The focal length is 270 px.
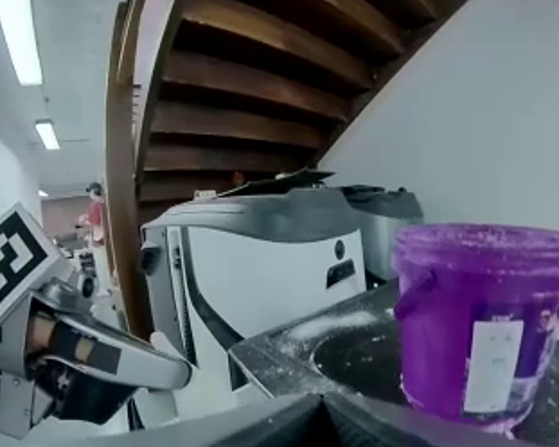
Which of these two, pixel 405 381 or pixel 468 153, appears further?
pixel 468 153

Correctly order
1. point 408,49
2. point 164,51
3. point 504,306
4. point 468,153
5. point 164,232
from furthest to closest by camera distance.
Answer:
point 408,49 > point 468,153 > point 164,51 > point 164,232 > point 504,306

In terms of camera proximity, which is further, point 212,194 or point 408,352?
point 212,194

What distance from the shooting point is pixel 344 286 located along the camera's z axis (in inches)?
28.34

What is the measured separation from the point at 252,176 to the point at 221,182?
0.220m

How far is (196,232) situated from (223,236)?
8.9 cm

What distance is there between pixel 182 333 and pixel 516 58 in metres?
1.874

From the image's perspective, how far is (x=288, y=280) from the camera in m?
0.601

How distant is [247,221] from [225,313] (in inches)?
8.89

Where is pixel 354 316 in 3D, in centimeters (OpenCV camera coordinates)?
(12.5, 15.7, 42.4)

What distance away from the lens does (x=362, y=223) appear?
1.167 meters

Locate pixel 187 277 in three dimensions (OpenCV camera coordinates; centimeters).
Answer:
(-24.1, 13.6, 69.4)

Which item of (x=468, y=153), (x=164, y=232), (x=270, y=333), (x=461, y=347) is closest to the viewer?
(x=461, y=347)

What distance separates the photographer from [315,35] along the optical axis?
1261 mm

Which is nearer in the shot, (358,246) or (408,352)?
(408,352)

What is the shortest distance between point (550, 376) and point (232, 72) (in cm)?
150.8

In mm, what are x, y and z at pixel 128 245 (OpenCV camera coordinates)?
(-850, 103, 1464)

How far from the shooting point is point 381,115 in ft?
5.264

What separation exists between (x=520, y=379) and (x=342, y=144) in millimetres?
1886

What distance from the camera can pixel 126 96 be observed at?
1.406 metres

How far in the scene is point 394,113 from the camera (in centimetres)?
153.9

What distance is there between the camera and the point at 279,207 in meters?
0.640

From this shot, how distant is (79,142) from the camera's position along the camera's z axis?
4251 millimetres
